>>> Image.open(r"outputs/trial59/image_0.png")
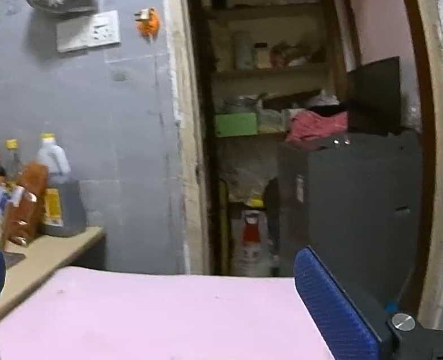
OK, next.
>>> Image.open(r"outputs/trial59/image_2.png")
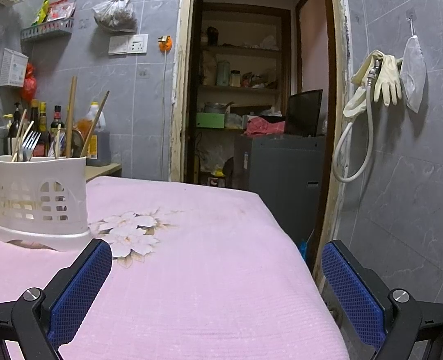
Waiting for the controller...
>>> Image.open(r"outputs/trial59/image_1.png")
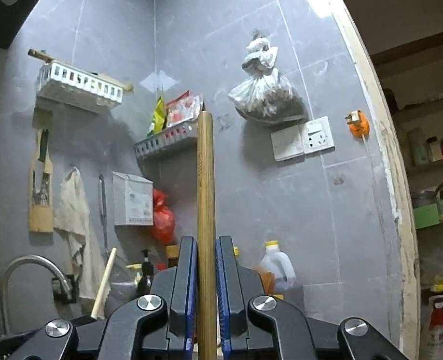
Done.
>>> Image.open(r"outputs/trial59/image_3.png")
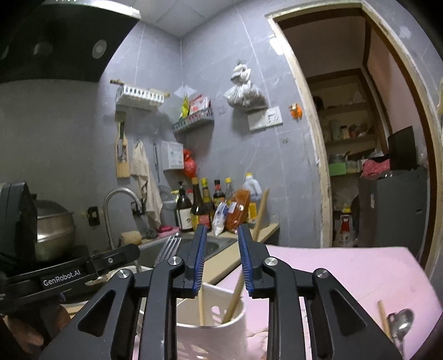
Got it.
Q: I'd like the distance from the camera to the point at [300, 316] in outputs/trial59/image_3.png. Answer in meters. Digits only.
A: 0.04
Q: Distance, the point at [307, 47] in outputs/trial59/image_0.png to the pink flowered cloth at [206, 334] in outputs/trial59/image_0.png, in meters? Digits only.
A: 1.96
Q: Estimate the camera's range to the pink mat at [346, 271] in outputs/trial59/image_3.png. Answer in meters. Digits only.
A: 0.25
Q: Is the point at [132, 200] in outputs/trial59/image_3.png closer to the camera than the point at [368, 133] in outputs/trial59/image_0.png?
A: yes
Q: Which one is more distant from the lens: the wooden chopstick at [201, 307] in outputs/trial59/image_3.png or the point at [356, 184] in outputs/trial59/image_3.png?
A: point at [356, 184] in outputs/trial59/image_3.png
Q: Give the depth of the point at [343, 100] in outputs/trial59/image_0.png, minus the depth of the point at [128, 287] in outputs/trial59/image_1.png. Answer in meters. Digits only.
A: 1.12
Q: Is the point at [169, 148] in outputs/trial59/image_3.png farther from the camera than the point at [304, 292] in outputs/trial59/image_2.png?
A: yes
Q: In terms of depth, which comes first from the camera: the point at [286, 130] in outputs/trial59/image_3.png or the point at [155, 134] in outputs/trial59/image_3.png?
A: point at [286, 130] in outputs/trial59/image_3.png
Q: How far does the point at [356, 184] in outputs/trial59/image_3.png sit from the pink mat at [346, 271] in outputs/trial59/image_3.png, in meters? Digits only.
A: 1.73
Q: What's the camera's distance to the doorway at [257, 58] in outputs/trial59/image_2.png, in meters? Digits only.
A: 2.15
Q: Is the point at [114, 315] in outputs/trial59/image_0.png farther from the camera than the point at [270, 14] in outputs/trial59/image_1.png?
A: no
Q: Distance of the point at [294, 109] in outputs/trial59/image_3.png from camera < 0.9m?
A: yes
